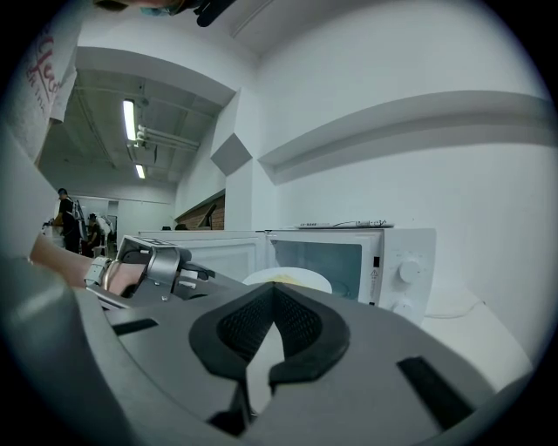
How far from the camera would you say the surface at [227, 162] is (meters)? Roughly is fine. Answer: around 0.92 m
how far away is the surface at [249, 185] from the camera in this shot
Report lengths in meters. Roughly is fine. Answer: around 0.80 m
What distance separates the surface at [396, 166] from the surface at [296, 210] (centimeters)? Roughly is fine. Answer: around 56 cm
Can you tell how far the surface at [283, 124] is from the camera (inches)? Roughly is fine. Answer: around 26 in
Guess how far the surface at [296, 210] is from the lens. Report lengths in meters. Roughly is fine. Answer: around 0.78 m
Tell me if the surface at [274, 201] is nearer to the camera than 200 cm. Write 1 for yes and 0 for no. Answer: 1
